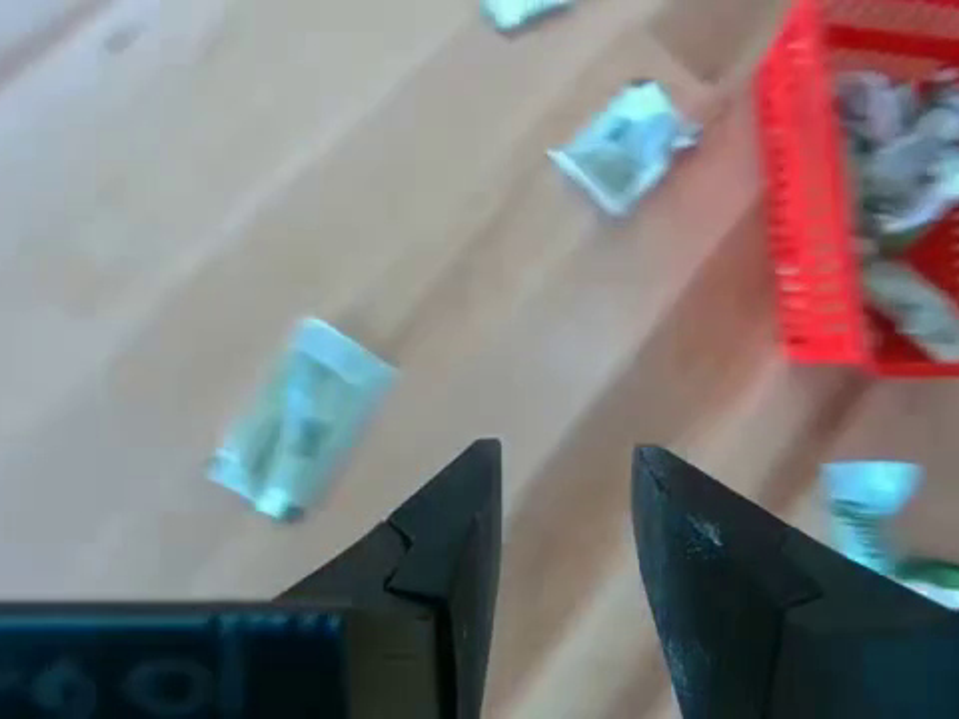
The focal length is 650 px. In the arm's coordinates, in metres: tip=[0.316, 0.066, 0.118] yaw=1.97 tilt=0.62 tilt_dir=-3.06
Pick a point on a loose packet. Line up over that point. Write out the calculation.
Loose packet: pixel (298, 416)
Spot straight below the gripper: (470, 502)
Error right in the image ≈ -0.059 m
Error up in the image ≈ 0.028 m
Image right, in the arm's axes = (cos(yaw), sin(yaw)) = (cos(1.97), sin(1.97)) = (-0.389, 0.921)
Image up, in the arm's axes = (-sin(yaw), cos(yaw)) = (-0.921, -0.389)
Move = error right × image right + error up × image up = -0.059 × (-0.389, 0.921) + 0.028 × (-0.921, -0.389) = (-0.003, -0.065) m
Target = tip + move = (0.316, 0.066) + (-0.003, -0.065) = (0.313, 0.001) m
Length of the move = √((-0.003)² + (-0.065)²) = 0.065 m
Lined up to begin with (within 0.02 m)? 0.065 ≥ 0.02, so no
